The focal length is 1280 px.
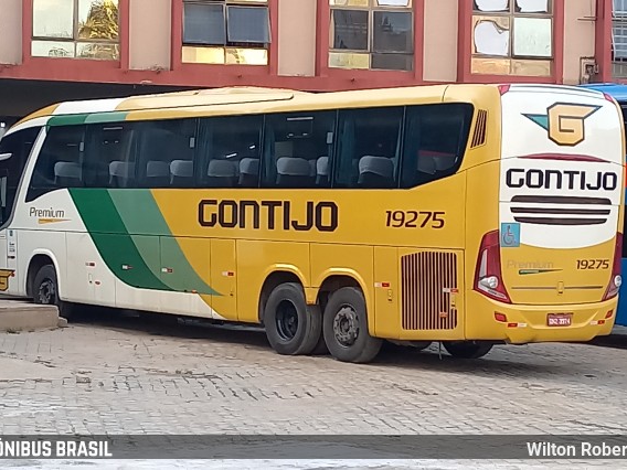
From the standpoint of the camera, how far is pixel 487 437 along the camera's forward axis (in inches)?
420

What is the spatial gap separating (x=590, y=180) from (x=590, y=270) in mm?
1067

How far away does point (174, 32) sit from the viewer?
27201 millimetres

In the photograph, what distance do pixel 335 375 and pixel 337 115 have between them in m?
3.49

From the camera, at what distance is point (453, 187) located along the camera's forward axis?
14.8 m

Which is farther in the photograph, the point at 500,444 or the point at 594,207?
the point at 594,207

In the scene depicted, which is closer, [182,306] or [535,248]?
[535,248]

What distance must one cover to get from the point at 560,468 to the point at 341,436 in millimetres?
1969

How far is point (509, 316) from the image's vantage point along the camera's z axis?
14.5 meters

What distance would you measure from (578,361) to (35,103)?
1536 centimetres

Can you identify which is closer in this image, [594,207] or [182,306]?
[594,207]

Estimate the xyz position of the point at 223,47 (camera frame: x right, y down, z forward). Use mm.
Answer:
(-1947, -4049, 27713)

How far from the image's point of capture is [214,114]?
17969 millimetres

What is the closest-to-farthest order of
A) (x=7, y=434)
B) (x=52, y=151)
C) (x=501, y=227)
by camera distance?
(x=7, y=434)
(x=501, y=227)
(x=52, y=151)

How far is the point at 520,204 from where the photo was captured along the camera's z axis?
14678 mm

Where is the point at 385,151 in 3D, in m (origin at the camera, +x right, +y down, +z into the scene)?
(0.88, -1.02, 15.63)

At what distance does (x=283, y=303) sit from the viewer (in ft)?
55.7

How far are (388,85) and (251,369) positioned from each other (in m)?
13.9

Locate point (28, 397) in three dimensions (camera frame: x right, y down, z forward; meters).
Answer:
(-2.73, 1.56, 12.21)

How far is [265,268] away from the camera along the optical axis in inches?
672

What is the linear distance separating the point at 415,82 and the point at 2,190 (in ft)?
33.1

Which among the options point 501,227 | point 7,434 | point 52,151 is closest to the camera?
point 7,434

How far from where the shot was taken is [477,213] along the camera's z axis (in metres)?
14.6
